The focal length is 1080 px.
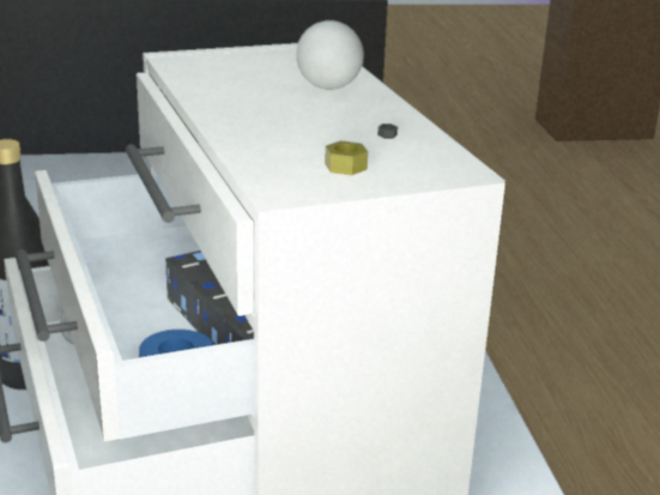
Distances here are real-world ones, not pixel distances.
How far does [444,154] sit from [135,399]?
0.335 metres

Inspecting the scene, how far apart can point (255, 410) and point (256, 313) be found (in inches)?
3.79

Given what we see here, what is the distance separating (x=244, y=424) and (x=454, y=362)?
0.786 ft

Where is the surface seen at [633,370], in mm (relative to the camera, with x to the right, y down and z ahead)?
(742, 302, 2619)

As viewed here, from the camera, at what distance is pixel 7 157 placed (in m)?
1.208

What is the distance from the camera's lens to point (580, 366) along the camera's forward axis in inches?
103.61

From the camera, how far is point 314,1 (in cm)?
193.7

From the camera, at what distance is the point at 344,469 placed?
0.965m

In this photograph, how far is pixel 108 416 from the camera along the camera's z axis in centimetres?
87.6

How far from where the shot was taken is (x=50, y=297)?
1.226m

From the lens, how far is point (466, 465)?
3.340 ft

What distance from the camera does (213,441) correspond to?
104.8 centimetres

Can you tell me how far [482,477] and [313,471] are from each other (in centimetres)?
30.6

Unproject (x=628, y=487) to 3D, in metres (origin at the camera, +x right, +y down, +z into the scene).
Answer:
(0.620, 0.498, 2.219)

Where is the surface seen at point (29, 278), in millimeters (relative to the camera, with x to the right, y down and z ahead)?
(-282, 29, 1029)

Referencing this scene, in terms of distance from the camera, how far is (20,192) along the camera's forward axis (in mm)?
1234
